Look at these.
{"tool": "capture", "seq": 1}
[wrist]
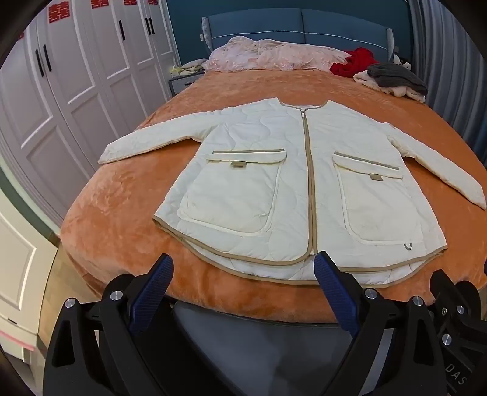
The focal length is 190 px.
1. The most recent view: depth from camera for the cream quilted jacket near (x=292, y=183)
Approximately 0.318 metres.
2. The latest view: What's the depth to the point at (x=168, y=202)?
That's 0.310 metres.
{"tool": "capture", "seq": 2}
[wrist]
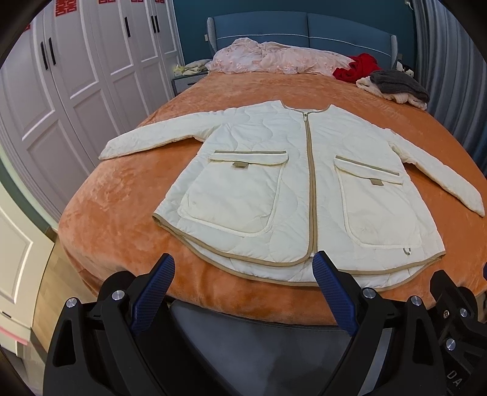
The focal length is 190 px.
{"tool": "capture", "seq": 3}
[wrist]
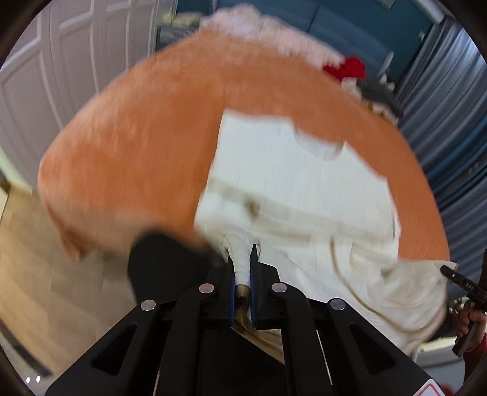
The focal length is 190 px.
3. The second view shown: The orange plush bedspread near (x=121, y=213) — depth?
It's about 0.327 metres away.
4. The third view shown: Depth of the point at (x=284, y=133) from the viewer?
Depth: 0.438 metres.
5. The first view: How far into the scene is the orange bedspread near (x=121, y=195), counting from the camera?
Close to 0.376 metres.
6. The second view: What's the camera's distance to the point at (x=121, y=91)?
The depth is 1.010 metres.
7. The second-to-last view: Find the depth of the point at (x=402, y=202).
Estimated at 0.257 metres.
